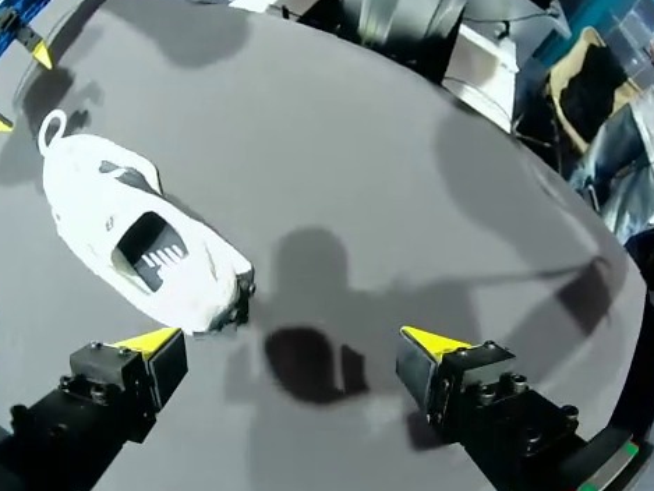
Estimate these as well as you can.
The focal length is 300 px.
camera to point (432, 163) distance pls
approx. 31.2 cm
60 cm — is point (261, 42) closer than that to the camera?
yes
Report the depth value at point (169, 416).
approx. 23.6 cm
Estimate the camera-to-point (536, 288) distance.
approx. 30.1 cm
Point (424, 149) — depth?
approx. 31.4 cm
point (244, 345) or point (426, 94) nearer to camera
point (244, 345)
